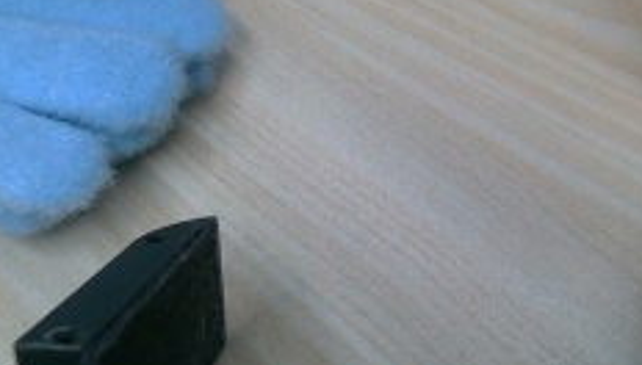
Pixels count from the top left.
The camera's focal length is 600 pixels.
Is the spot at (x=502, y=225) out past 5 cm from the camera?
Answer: yes
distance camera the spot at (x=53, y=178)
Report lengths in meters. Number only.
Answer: 0.114
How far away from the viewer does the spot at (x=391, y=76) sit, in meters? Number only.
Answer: 0.133
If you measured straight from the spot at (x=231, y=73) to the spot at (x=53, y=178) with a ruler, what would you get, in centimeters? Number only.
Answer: 4.4
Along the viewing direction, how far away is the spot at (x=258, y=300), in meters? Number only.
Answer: 0.109
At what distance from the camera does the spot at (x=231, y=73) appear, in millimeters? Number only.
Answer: 138
